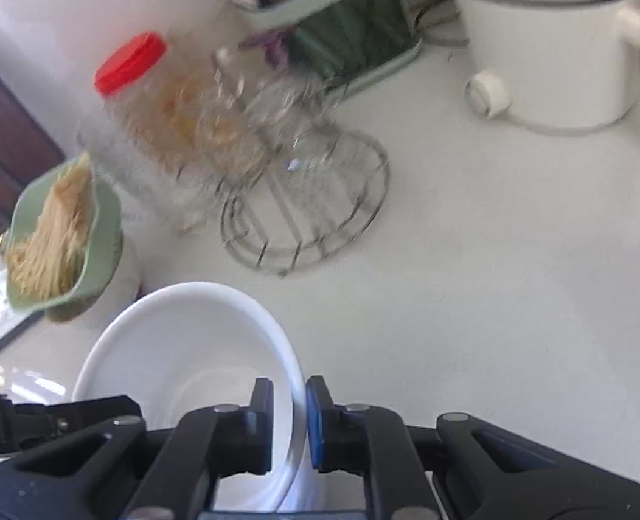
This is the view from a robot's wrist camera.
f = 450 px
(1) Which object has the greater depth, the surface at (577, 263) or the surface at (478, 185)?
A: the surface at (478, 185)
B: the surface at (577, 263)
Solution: A
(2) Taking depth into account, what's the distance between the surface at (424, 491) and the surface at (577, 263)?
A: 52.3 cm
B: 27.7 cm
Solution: B
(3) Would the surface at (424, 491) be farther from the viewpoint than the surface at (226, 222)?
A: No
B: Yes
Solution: A
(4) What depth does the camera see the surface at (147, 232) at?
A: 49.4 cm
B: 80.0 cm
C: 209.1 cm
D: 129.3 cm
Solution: A
